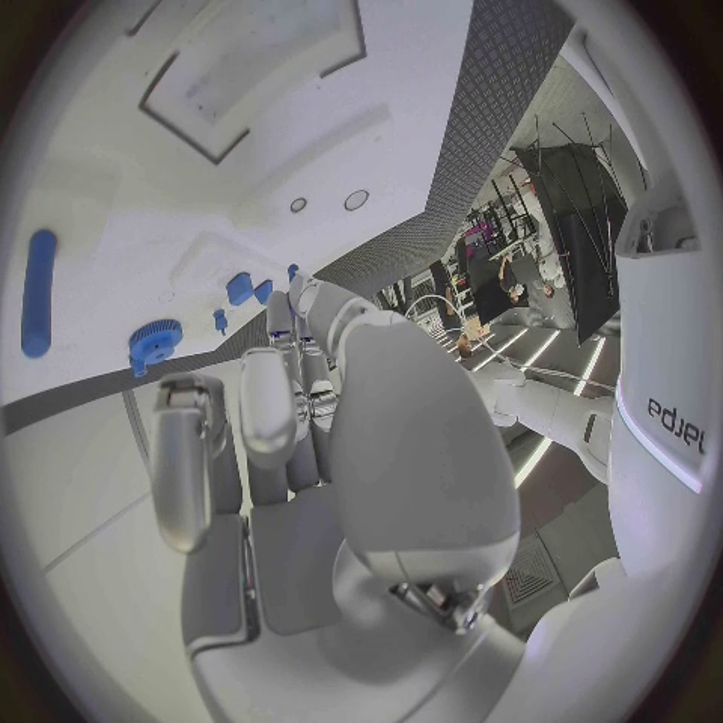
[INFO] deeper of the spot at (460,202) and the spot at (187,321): spot at (460,202)
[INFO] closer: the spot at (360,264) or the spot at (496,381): spot at (360,264)
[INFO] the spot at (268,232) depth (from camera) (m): 0.137
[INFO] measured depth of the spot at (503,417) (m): 0.389
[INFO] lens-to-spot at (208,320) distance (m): 0.212
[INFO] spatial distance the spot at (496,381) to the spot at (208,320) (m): 0.537
